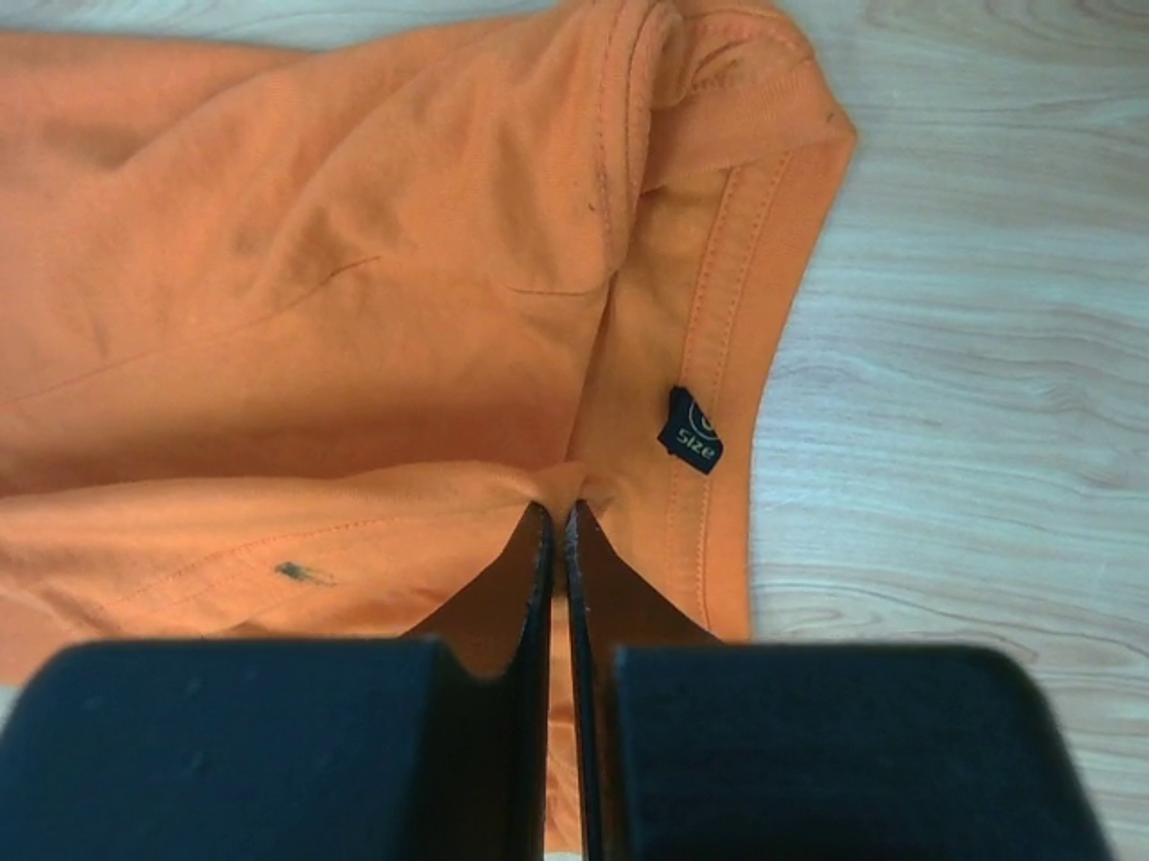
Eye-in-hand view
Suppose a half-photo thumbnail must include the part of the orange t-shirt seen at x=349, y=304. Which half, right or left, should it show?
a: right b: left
b

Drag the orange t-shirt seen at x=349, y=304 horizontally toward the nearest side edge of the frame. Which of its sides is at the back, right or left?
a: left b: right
b

